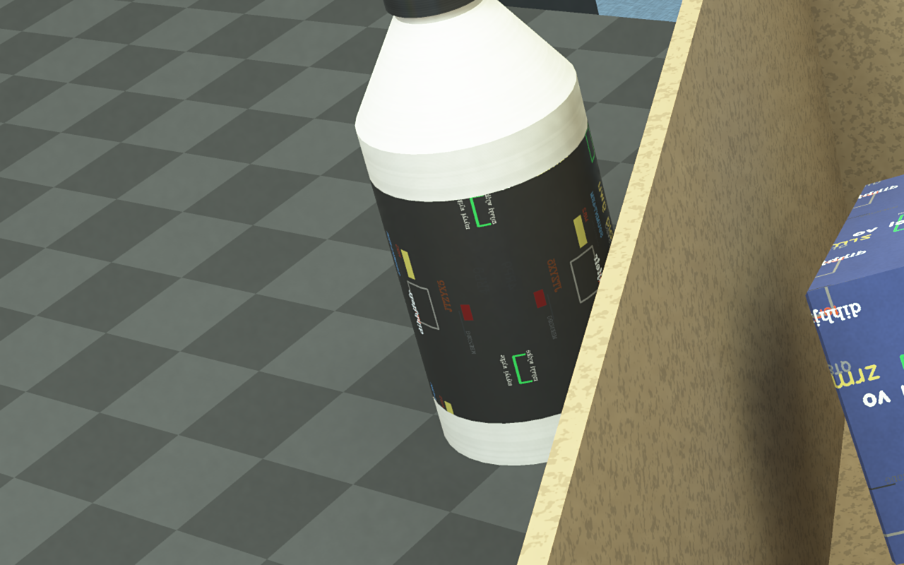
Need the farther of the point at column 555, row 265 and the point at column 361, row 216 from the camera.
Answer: the point at column 361, row 216
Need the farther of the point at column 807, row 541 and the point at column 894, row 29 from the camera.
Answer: the point at column 894, row 29
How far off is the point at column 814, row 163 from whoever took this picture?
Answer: 25 in
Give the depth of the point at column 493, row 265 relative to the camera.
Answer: 25 in
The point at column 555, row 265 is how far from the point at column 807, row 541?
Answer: 5 in
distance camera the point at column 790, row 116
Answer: 24 in
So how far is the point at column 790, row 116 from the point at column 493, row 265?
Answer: 4 in
